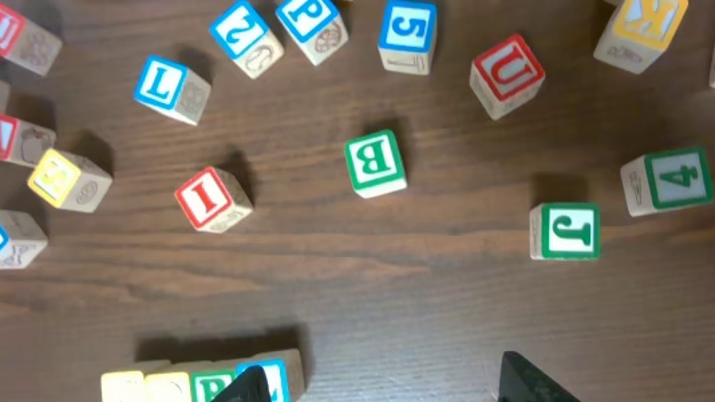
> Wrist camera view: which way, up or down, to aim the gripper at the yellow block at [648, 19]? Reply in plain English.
Camera frame says up.
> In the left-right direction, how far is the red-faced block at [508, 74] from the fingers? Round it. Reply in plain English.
It's 7 centimetres to the right.
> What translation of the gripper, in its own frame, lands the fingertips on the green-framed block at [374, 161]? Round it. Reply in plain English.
Go 0 centimetres to the right, 1 centimetre up and 17 centimetres forward.
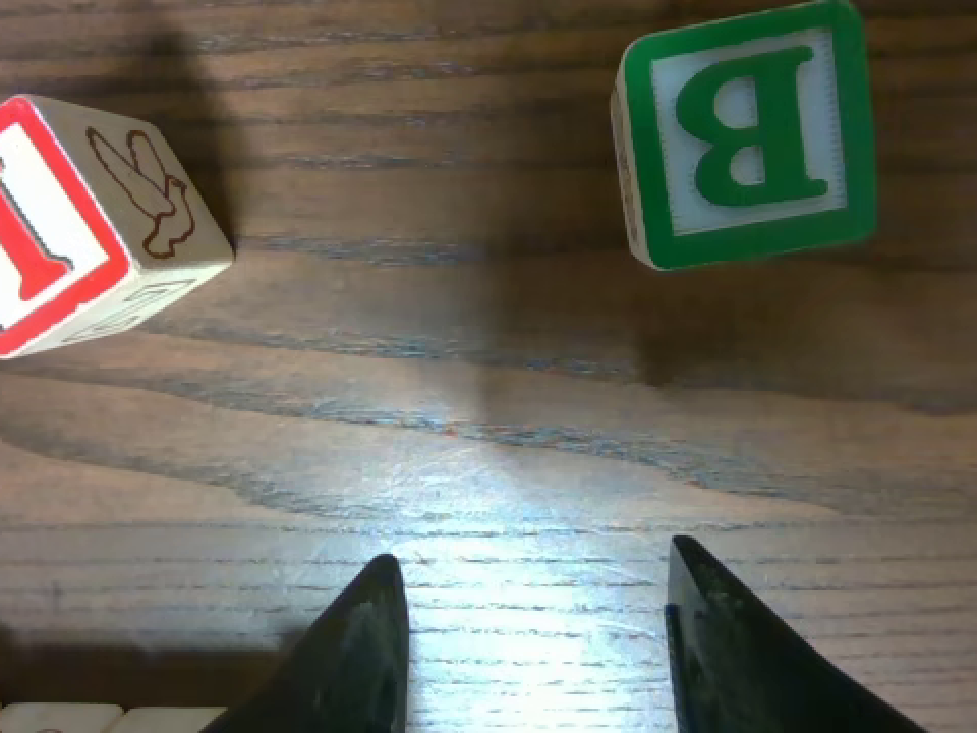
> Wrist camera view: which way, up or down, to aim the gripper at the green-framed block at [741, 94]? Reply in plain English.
Camera frame says up.
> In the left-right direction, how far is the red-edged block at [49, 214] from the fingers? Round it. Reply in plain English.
It's 7 centimetres to the left.
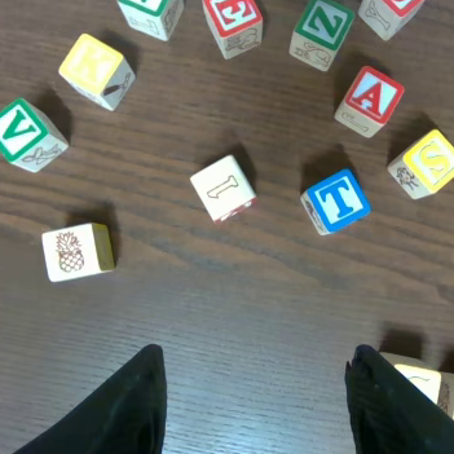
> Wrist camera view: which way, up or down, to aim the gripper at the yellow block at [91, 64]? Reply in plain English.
Camera frame says up.
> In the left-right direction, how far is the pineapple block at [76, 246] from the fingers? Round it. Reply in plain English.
It's 10 centimetres to the left.
